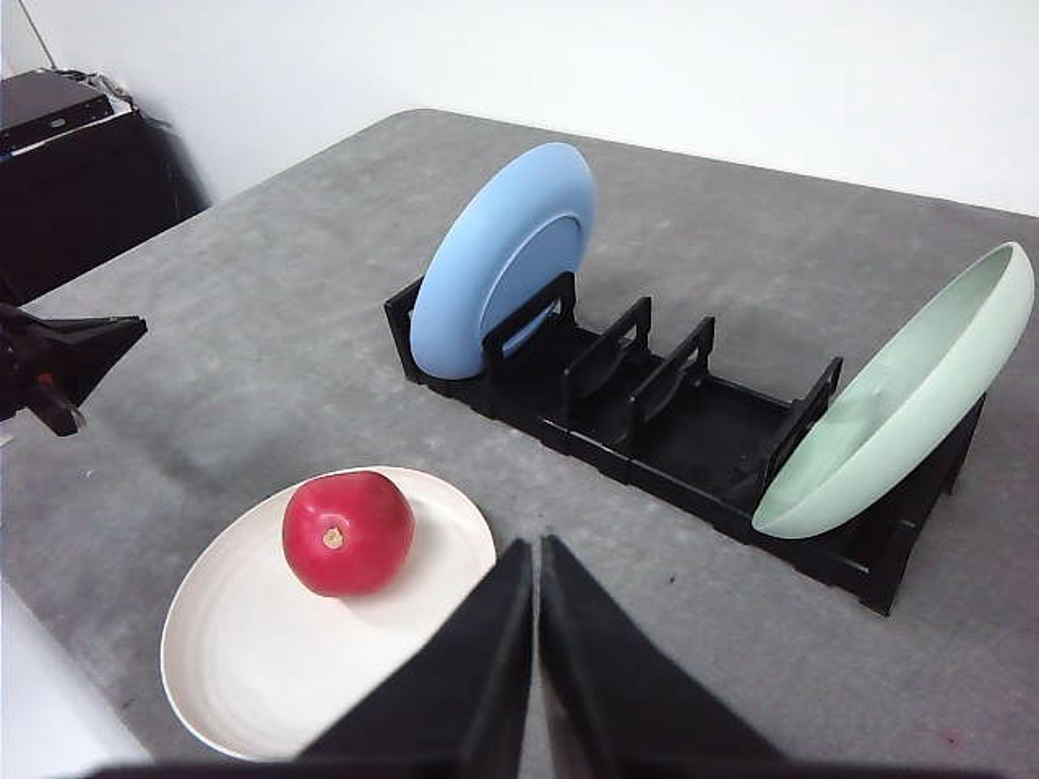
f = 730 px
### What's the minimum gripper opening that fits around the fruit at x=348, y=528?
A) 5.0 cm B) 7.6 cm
B

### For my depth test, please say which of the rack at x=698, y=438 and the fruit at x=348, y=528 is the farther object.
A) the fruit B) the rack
B

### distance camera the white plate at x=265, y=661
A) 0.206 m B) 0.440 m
B

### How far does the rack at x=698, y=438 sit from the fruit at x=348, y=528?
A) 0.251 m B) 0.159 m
A

